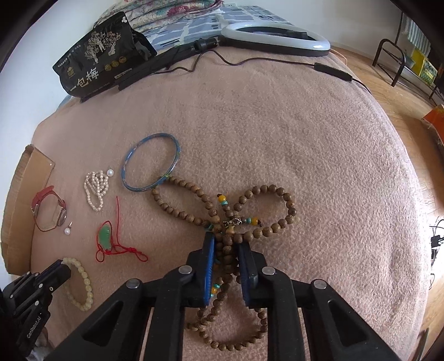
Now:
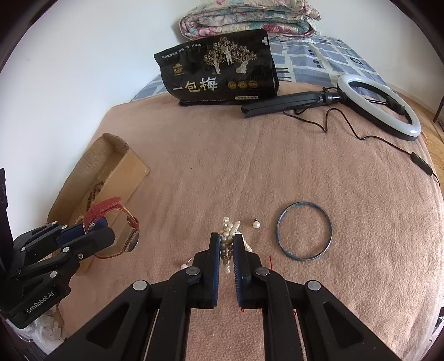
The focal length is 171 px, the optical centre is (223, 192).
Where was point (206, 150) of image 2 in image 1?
[87, 129]
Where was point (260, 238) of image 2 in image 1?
[112, 182]
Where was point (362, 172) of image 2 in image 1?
[230, 88]
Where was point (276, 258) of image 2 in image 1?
[123, 197]
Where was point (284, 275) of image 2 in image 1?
[129, 214]
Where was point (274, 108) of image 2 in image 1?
[142, 72]
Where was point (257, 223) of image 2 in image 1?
[110, 171]
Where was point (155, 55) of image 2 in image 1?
[53, 67]
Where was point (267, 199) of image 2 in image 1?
[120, 146]
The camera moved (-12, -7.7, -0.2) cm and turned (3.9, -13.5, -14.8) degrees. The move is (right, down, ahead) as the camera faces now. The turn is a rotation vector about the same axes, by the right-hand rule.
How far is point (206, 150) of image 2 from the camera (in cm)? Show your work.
Match in image 1: (87, 129)
Lens distortion: too large to triangulate
Depth by eye: about 27.2 cm
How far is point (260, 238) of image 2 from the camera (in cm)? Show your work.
Match in image 1: (112, 182)
Lens distortion: too large to triangulate
Depth by eye: about 18.7 cm
